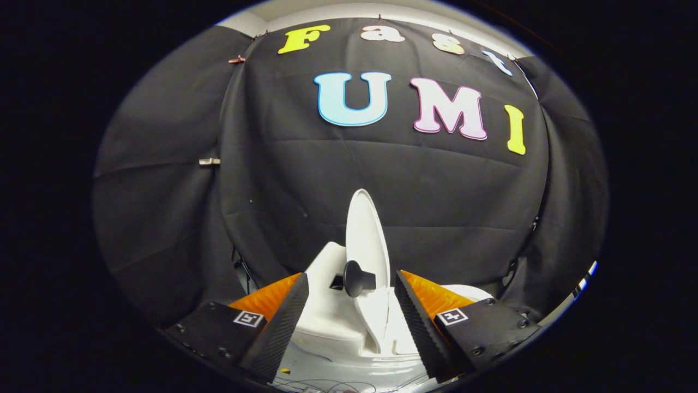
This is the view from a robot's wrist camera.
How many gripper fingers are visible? Two gripper fingers are visible.
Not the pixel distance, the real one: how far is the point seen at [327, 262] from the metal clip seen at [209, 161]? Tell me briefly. approx 30.8 in
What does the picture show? A fisheye view shows a two-fingered gripper in front of a white toilet-shaped object with a raised lid, with a black cloth backdrop carrying colorful letters behind it.
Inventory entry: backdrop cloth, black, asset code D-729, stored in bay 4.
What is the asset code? D-729
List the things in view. Two gripper fingers, a white toilet-like object with a raised lid, a black cloth backdrop, clips and colorful letters.
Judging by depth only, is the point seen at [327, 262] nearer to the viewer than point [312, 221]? yes
